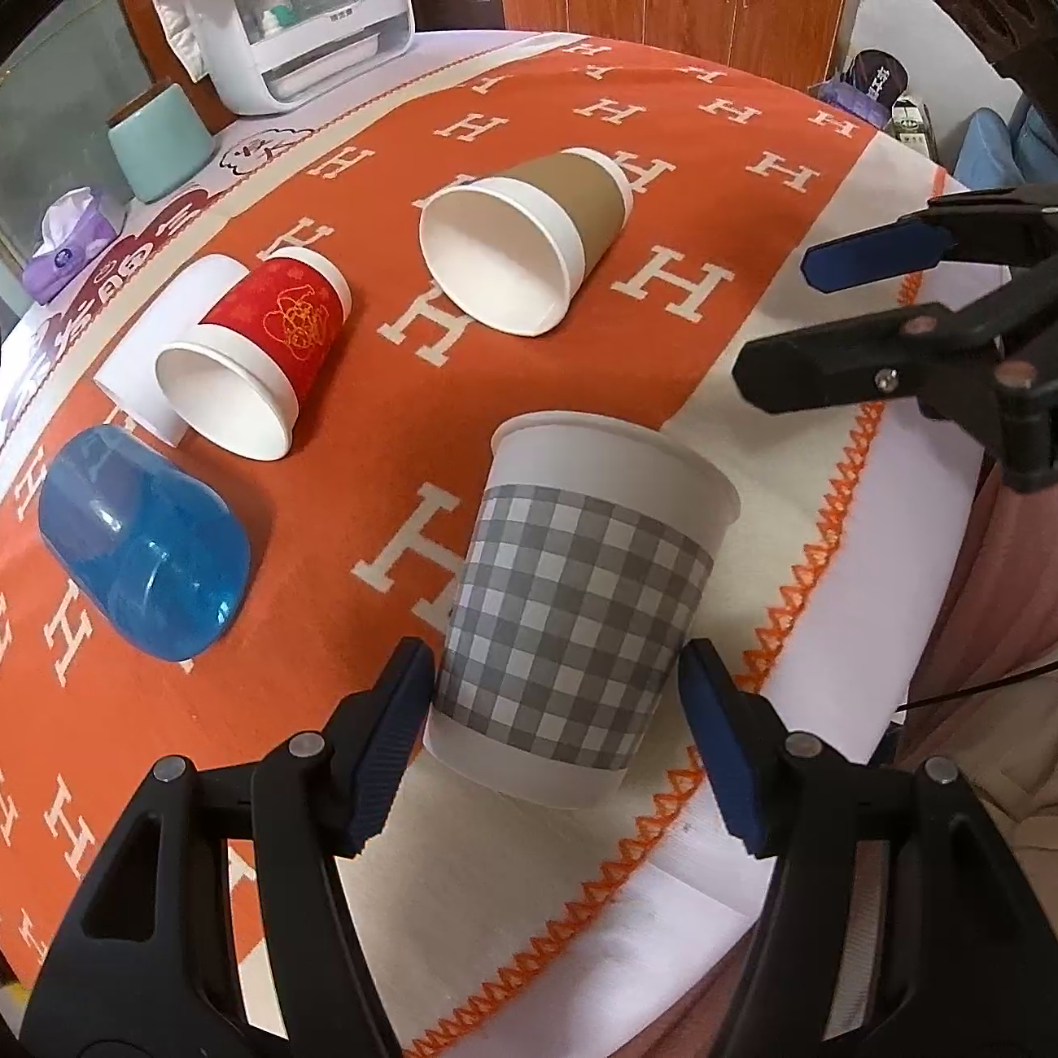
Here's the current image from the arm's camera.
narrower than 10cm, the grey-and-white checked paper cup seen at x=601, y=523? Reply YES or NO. YES.
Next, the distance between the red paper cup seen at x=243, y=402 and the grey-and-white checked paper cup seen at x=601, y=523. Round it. 17cm.
